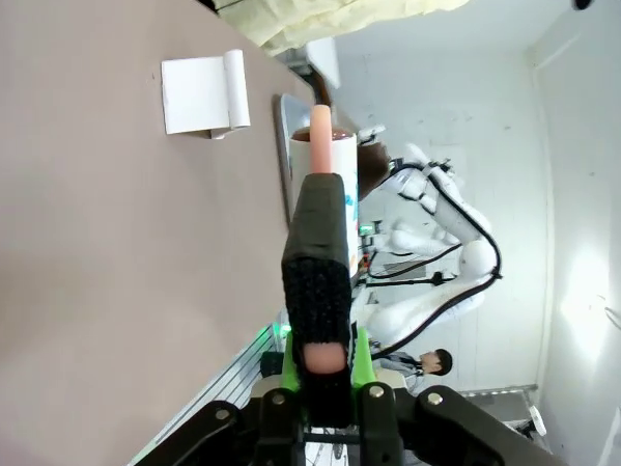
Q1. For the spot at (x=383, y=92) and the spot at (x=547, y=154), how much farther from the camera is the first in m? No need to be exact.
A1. 0.7 meters.

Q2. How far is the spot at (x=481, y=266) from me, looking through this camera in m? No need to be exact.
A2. 1.0 meters.

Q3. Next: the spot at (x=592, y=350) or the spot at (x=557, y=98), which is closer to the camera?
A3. The spot at (x=592, y=350).

